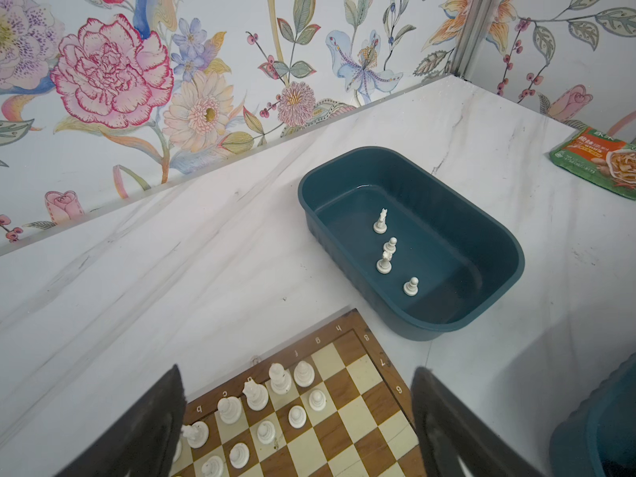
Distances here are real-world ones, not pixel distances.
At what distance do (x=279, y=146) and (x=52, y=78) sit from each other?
337 mm

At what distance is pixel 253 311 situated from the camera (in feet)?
1.050

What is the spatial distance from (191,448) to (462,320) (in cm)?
25.9

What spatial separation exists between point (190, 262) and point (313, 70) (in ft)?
1.376

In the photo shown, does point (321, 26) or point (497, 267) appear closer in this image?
point (497, 267)

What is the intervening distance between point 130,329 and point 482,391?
384mm

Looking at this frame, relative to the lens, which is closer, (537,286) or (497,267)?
(497,267)

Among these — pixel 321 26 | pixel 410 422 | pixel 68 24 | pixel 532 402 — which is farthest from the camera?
pixel 321 26

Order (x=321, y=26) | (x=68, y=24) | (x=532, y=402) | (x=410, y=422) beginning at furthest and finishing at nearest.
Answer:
(x=321, y=26) > (x=68, y=24) > (x=532, y=402) > (x=410, y=422)

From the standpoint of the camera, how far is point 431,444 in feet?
0.285

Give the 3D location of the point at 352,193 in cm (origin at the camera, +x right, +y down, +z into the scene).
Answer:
(5.3, -6.6, 42.5)

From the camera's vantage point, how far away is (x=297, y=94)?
53.9cm

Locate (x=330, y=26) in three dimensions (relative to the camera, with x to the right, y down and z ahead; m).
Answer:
(0.021, -0.372, 0.496)

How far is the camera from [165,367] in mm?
282

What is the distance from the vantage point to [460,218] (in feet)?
1.122

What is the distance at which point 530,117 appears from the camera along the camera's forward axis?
554 mm

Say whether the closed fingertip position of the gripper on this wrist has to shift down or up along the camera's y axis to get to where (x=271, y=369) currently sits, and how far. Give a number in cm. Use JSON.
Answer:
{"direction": "down", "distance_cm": 5.7}

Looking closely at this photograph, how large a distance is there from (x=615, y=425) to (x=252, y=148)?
1.937 feet

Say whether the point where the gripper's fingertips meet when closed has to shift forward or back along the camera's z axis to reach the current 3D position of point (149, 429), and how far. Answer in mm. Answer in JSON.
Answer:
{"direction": "back", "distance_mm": 23}

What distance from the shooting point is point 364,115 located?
573 millimetres

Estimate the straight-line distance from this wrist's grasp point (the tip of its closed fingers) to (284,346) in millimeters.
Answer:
214

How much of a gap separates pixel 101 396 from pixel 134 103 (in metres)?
0.376

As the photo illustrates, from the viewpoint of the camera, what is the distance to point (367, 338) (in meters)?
0.287

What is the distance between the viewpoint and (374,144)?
514 millimetres

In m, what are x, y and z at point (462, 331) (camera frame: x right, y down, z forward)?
(0.156, 0.095, 0.308)

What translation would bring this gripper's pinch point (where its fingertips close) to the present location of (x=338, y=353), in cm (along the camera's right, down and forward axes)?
(2.8, 6.1, 18.3)

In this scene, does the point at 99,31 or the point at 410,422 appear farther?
the point at 99,31
